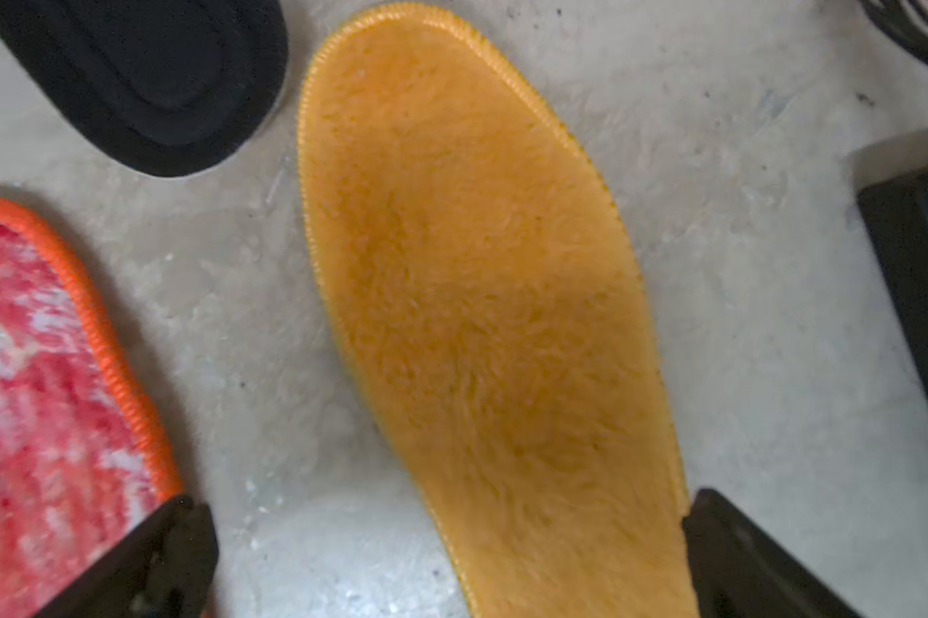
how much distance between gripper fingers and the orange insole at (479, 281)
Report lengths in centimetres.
5.4 centimetres, roughly.

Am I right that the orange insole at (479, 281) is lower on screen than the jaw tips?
No.

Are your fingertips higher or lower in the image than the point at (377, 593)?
In the image, the fingertips appear higher than the point at (377, 593).

